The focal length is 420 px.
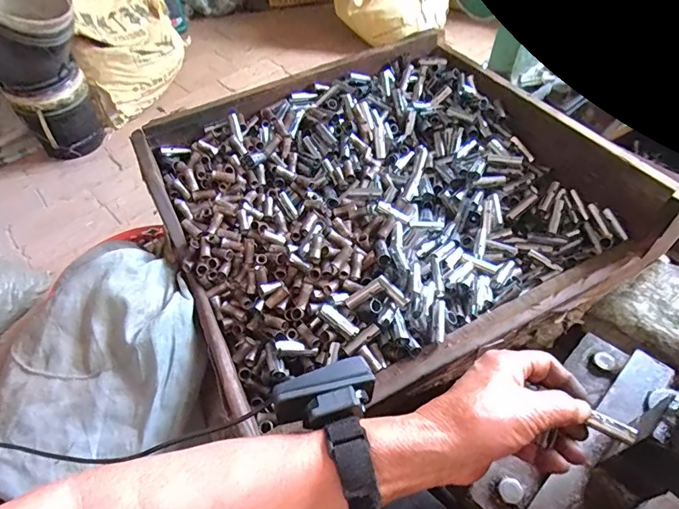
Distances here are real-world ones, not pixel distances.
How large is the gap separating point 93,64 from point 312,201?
1.35 metres

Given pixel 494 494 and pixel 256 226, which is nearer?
pixel 494 494

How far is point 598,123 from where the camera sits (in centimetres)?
66.5

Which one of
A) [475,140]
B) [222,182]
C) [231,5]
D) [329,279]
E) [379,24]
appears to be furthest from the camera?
[231,5]

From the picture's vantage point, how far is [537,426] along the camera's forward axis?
0.28 m

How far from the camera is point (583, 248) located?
0.47m

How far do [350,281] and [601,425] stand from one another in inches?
8.69

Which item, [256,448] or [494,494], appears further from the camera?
[494,494]

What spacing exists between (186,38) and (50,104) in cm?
83.2

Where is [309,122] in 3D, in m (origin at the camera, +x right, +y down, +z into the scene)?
(-0.038, -0.167, 0.536)

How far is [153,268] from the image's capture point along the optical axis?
434 millimetres

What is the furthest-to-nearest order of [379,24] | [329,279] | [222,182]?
1. [379,24]
2. [222,182]
3. [329,279]

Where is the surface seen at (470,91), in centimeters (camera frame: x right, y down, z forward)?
(16.7, -20.9, 55.7)

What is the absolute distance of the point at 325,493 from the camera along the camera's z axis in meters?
0.25

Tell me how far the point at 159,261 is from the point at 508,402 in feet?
1.17

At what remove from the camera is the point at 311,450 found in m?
0.26

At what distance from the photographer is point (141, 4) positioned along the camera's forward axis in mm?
1624

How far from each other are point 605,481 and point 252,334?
1.035ft

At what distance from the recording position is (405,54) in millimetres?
590

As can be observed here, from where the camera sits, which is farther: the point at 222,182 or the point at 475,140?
the point at 475,140

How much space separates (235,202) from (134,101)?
1279mm

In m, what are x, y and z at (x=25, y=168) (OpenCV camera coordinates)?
(-1.016, -0.277, 1.323)

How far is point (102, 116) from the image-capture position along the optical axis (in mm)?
1383
